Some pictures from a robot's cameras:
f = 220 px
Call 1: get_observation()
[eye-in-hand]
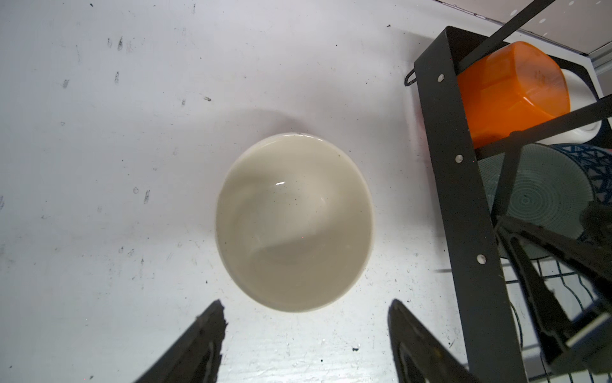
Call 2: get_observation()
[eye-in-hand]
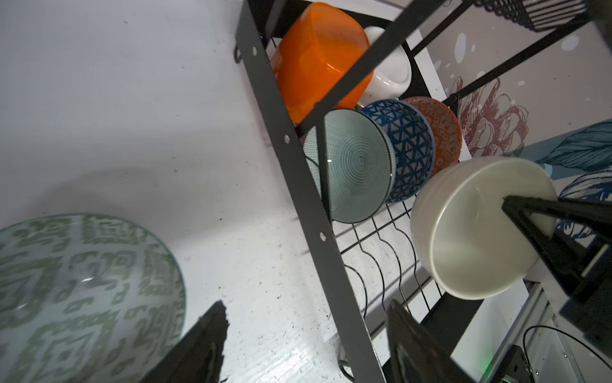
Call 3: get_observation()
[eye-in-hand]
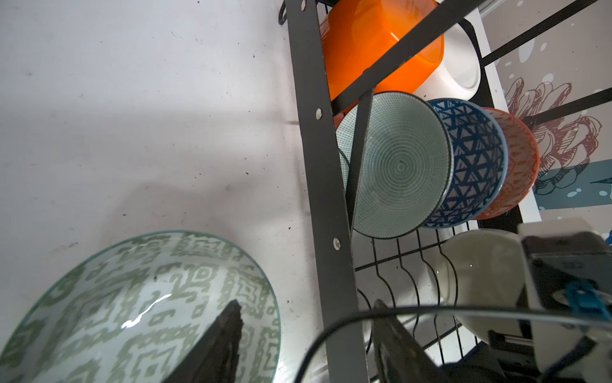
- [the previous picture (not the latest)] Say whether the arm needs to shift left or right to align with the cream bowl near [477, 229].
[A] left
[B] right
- B
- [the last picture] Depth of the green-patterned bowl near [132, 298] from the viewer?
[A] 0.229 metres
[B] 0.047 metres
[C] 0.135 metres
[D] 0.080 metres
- C
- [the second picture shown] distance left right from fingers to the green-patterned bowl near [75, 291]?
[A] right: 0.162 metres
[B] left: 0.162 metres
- B
